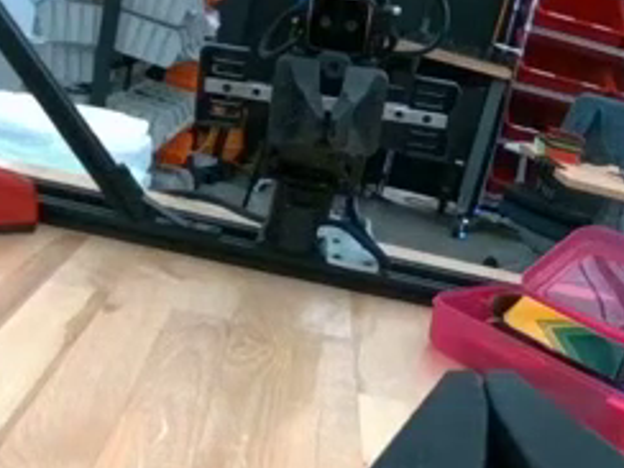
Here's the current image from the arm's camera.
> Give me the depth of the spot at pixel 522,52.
~414.9 cm
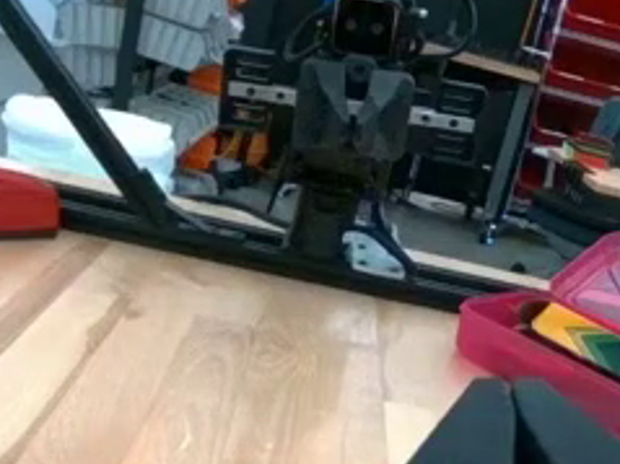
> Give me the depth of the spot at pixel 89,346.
~55.5 cm
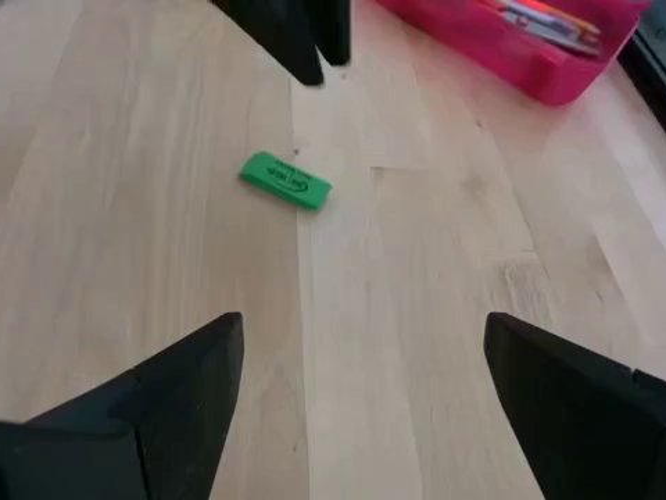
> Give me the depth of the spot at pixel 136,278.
~20.2 cm
